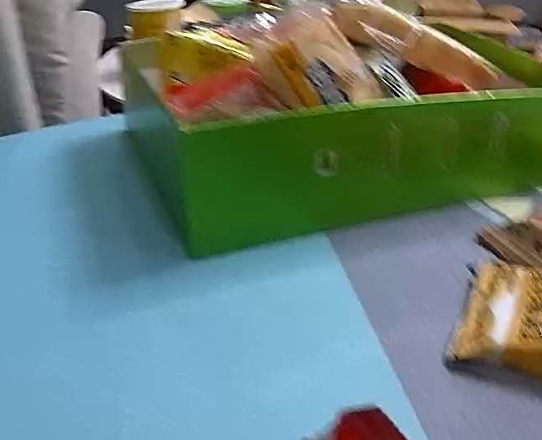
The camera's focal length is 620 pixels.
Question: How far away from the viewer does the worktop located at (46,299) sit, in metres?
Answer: 0.290 m

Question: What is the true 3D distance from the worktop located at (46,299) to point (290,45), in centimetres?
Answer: 17.5 cm

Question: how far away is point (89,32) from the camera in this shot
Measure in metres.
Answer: 0.955 m

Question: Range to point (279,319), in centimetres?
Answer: 27.2 cm

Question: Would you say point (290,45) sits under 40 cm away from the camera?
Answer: Yep

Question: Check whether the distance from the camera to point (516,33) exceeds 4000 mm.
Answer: Nope

